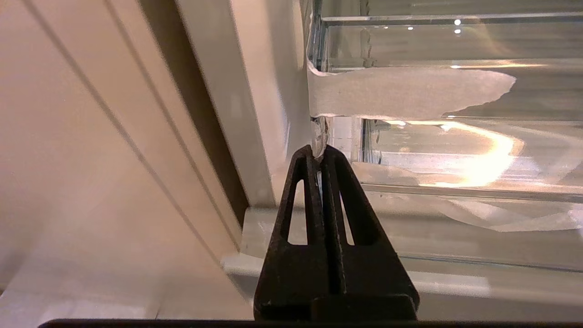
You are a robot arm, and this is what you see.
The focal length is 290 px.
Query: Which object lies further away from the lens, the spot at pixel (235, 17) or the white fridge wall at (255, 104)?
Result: The white fridge wall at (255, 104).
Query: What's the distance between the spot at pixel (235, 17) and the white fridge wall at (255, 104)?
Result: 5.4 centimetres.
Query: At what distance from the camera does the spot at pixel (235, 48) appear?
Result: 15.6 centimetres.
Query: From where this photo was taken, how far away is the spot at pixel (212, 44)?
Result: 15.4 centimetres.
